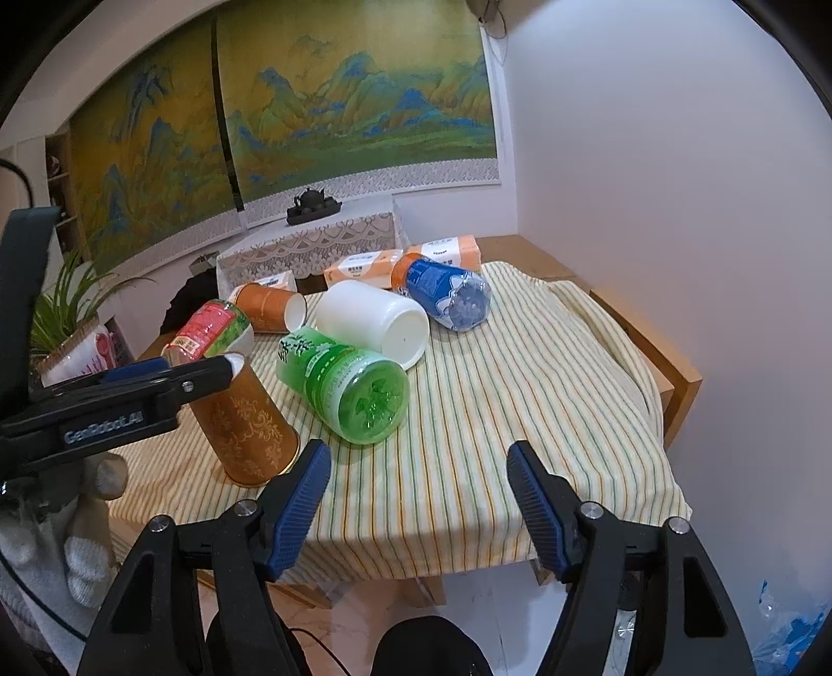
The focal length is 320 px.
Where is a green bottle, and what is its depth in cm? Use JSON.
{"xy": [359, 390], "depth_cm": 20.4}
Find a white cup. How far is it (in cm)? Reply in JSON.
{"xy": [362, 315], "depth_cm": 27.1}
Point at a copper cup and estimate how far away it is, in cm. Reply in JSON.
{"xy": [252, 440], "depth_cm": 19.5}
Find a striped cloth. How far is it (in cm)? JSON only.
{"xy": [550, 372], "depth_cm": 27.0}
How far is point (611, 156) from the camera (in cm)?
73.3
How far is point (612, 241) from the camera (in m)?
0.886
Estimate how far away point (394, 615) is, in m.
0.670
